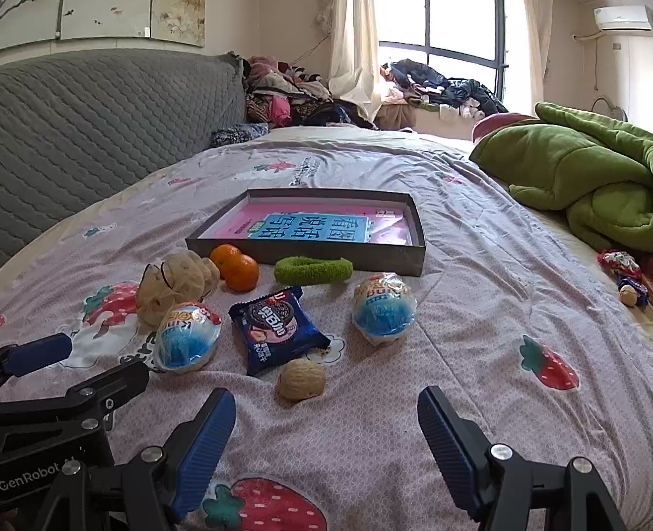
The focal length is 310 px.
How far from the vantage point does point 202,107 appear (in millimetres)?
1290

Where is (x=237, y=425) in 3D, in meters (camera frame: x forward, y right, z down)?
(0.173, -0.059, 0.102)

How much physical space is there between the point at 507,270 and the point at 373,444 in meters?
0.285

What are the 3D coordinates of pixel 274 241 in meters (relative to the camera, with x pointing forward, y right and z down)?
(0.348, -0.060, -0.028)

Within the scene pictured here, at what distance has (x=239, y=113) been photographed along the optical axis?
1.677 meters

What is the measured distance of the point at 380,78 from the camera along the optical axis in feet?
7.960

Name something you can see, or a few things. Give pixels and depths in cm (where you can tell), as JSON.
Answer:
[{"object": "walnut", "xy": [301, 379], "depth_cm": 19.0}, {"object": "beige mesh bag", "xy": [172, 287]}, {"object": "shallow grey box", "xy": [308, 250], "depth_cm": 34.6}, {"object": "green blanket", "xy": [619, 187]}, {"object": "blue cookie pack", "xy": [275, 331], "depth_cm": 23.2}]

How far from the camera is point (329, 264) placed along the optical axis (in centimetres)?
27.9

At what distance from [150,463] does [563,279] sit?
17.48 inches

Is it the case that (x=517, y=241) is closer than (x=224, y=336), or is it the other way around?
(x=224, y=336)

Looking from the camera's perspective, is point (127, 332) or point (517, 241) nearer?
point (127, 332)

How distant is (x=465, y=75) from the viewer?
2730 millimetres

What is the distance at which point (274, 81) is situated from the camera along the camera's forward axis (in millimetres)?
1838

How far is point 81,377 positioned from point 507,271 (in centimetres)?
48.3

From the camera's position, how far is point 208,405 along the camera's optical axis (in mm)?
94

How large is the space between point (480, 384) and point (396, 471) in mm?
99

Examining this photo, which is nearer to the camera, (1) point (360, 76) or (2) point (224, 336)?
(2) point (224, 336)

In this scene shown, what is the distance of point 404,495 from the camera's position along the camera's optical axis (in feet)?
0.438
